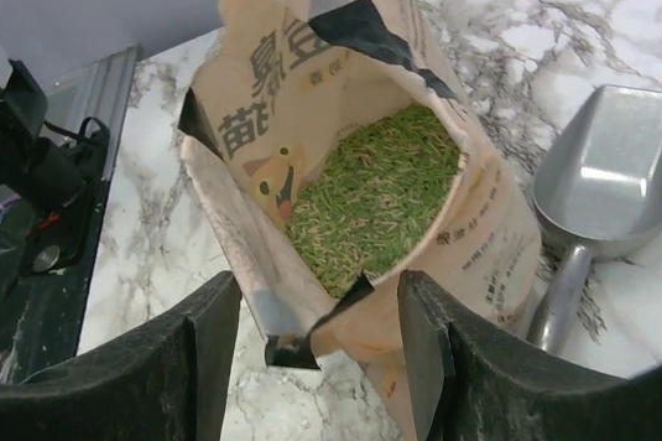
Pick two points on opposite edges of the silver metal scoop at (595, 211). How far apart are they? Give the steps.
Actual span: about 7.8 cm
Endpoints: (539, 168), (641, 246)
Span in pixels = sqrt((641 - 539)^2 + (246 - 168)^2) = 128 px
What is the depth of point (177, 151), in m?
0.523
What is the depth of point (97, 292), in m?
0.434
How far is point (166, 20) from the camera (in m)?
0.691
